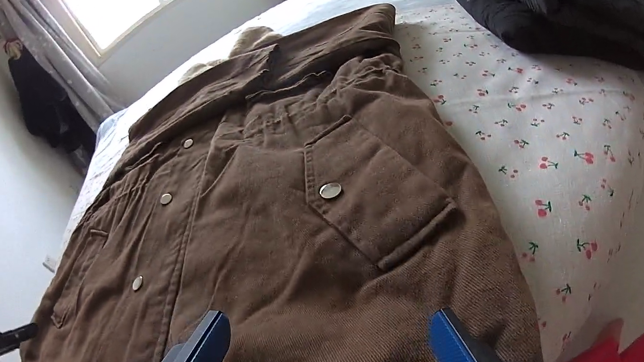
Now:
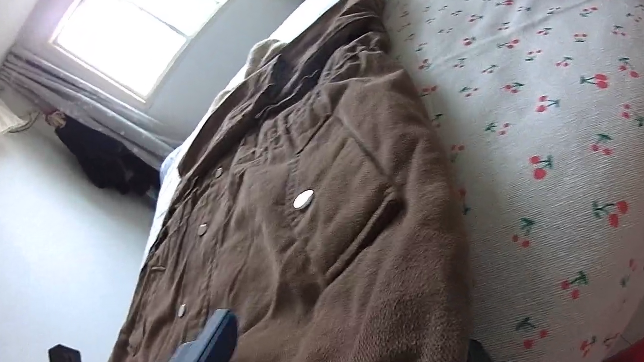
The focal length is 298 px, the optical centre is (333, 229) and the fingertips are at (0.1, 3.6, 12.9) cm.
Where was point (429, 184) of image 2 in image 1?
[483, 202]
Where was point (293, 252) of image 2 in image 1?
[328, 238]
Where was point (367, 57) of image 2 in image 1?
[394, 77]
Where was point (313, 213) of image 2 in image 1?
[356, 205]
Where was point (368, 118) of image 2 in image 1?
[410, 133]
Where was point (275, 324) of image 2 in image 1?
[298, 308]
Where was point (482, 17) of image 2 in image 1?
[495, 75]
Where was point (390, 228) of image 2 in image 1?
[451, 232]
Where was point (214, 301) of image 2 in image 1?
[190, 277]
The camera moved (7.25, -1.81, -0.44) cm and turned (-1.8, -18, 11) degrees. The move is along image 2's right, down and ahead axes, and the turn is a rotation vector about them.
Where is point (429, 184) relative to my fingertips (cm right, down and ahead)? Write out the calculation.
Same point in image 1: (483, 202)
Lens distortion: noticeable, but triangulation still works here
With the camera's turn undone = (483, 202) rotated by (1.8, 18, -11) degrees = (617, 138)
Disparity in x = 617 - 429 = 188 px
Pixels from centre = 617 - 333 = 284 px
Depth = (focal length * move right - pixels from centre * move ahead) / disparity = (298 * 7.25 - 284 * (-0.44)) / 188 = (2160.5 - (-124.96)) / 188 = 2285.46 / 188 = 12.2 cm
Right of the camera ≈ 4.1 cm
Down from the camera ≈ -1.9 cm
Offset = (right, down, depth) - fingertips = (4.1, -1.9, 12.2) - (0.1, 3.6, 12.9) = (4.0, -5.5, -0.7) cm
Between the fingers? no
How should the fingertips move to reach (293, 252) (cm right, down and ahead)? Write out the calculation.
Same point in image 1: (328, 238)
Lens distortion: small
With the camera's turn undone = (328, 238) rotated by (1.8, 18, -11) degrees = (425, 220)
Disparity in x = 425 - 293 = 132 px
Pixels from centre = 425 - 333 = 92 px
Depth = (focal length * move right - pixels from centre * move ahead) / disparity = (298 * 7.25 - 92 * (-0.44)) / 132 = (2160.5 - (-40.48)) / 132 = 2200.98 / 132 = 16.7 cm
Right of the camera = (x - centre x) * depth / focal length = (293 - 333) * 16.7 / 298 = -2.2 cm
Down from the camera = (y - centre y) * depth / focal length = (252 - 229) * 16.7 / 298 = 1.3 cm
Offset = (right, down, depth) - fingertips = (-2.2, 1.3, 16.7) - (0.1, 3.6, 12.9) = (-2.3, -2.3, 3.8) cm
Between the fingers? no
